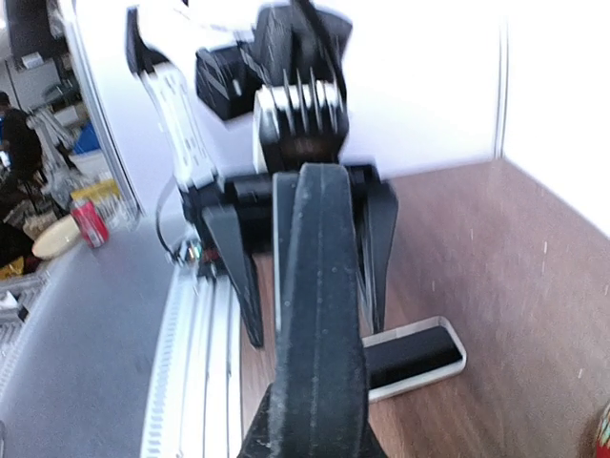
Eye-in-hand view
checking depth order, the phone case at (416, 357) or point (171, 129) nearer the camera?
the phone case at (416, 357)
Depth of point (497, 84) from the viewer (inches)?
28.3 in
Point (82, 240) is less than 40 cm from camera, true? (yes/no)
no
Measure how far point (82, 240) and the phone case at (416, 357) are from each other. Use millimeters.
830 mm
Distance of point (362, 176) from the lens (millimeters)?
197 mm
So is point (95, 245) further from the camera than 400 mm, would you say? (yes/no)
yes
